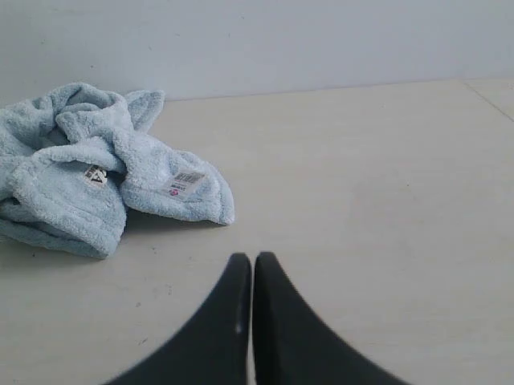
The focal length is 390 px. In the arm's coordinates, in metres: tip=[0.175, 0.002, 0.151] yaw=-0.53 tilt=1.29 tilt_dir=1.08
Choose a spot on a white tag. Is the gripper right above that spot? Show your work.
White tag: pixel (186, 183)
Where the gripper would land: below the picture
Offset right in the picture ≈ -0.080 m
Offset up in the picture ≈ 0.231 m
Picture right, in the arm's axes = (cos(yaw), sin(yaw)) = (cos(-0.53), sin(-0.53)) = (0.863, -0.506)
Picture up, in the arm's axes = (-sin(yaw), cos(yaw)) = (0.506, 0.863)
Move = offset right · picture right + offset up · picture up = -0.080 · (0.863, -0.506) + 0.231 · (0.506, 0.863) = (0.048, 0.240) m
Goal = tip + move = (0.175, 0.002) + (0.048, 0.240) = (0.223, 0.242) m
Distance to move = √(0.048² + 0.240²) = 0.245 m
Lined up (within 0.02 m)? 0.245 ≥ 0.02, so no
